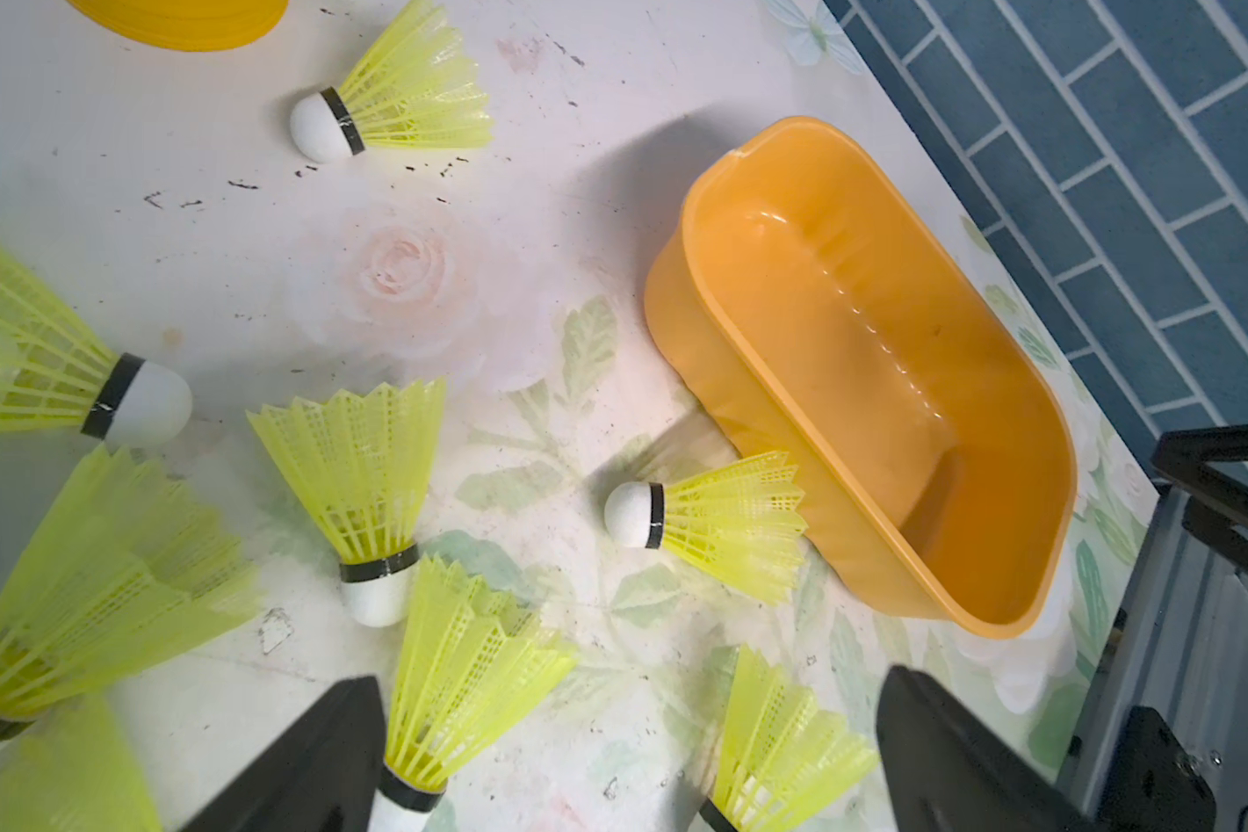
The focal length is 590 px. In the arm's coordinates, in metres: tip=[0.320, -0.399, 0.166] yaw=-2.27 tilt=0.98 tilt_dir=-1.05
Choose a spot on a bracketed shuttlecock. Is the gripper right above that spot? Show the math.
Bracketed shuttlecock: pixel (481, 665)
Spot straight below the gripper: (479, 656)
Offset right in the picture ≈ 0.001 m
Offset up in the picture ≈ -0.002 m
Picture right, in the arm's axes = (cos(yaw), sin(yaw)) = (cos(-2.27), sin(-2.27)) = (-0.644, -0.765)
Picture up, in the arm's axes = (-sin(yaw), cos(yaw)) = (0.765, -0.644)
Move = offset right · picture right + offset up · picture up = 0.001 · (-0.644, -0.765) + (-0.002) · (0.765, -0.644) = (-0.002, 0.001) m
Goal = tip + move = (0.320, -0.399) + (-0.002, 0.001) = (0.318, -0.398) m
Distance to move = √((-0.002)² + 0.001²) = 0.002 m
Lined up (within 0.02 m)? 0.002 < 0.02, so yes
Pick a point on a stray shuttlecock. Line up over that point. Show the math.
Stray shuttlecock: pixel (721, 518)
Spot straight below the gripper: (479, 656)
Offset right in the picture ≈ 0.105 m
Offset up in the picture ≈ 0.048 m
Picture right, in the arm's axes = (cos(yaw), sin(yaw)) = (cos(-2.27), sin(-2.27)) = (-0.644, -0.765)
Picture up, in the arm's axes = (-sin(yaw), cos(yaw)) = (0.765, -0.644)
Move = offset right · picture right + offset up · picture up = 0.105 · (-0.644, -0.765) + 0.048 · (0.765, -0.644) = (-0.031, -0.111) m
Goal = tip + move = (0.320, -0.399) + (-0.031, -0.111) = (0.289, -0.510) m
Distance to move = √((-0.031)² + (-0.111)²) = 0.115 m
Lined up already (within 0.02 m)? 0.115 ≥ 0.02, so no
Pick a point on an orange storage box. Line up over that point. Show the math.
Orange storage box: pixel (833, 339)
Spot straight below the gripper: (479, 656)
Offset right in the picture ≈ 0.214 m
Offset up in the picture ≈ 0.159 m
Picture right, in the arm's axes = (cos(yaw), sin(yaw)) = (cos(-2.27), sin(-2.27)) = (-0.644, -0.765)
Picture up, in the arm's axes = (-sin(yaw), cos(yaw)) = (0.765, -0.644)
Move = offset right · picture right + offset up · picture up = 0.214 · (-0.644, -0.765) + 0.159 · (0.765, -0.644) = (-0.016, -0.266) m
Goal = tip + move = (0.320, -0.399) + (-0.016, -0.266) = (0.304, -0.665) m
Distance to move = √((-0.016)² + (-0.266)²) = 0.266 m
Lined up already (within 0.02 m)? 0.266 ≥ 0.02, so no
